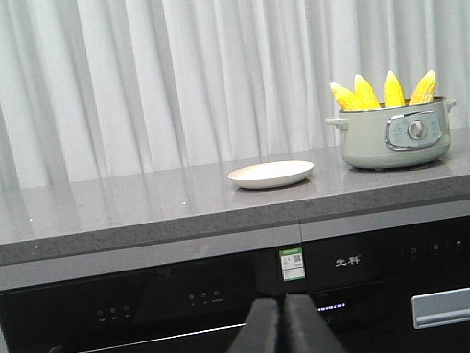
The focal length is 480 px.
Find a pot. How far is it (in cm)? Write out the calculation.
Pixel: (403, 135)
Edge pixels: (341, 143), (448, 128)
Size in pixels = sqrt((448 - 341)**2 + (143 - 128)**2) = 108 px
Actual size ~ 23.0 cm
Depth = focal length * actual size / size in pixels = 480 * 23.0 / 108 = 102.2 cm
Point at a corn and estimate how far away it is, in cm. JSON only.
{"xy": [425, 90], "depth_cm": 110.1}
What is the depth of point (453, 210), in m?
0.954
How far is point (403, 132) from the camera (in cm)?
98.7
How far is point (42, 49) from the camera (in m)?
1.398
